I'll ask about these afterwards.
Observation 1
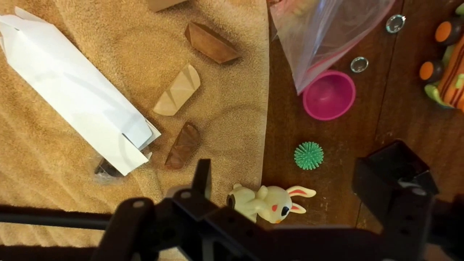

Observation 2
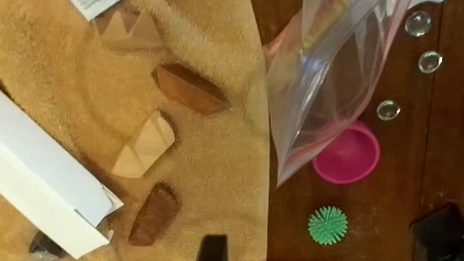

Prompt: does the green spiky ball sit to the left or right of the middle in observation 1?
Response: right

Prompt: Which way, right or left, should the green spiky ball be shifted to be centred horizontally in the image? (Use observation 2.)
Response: left

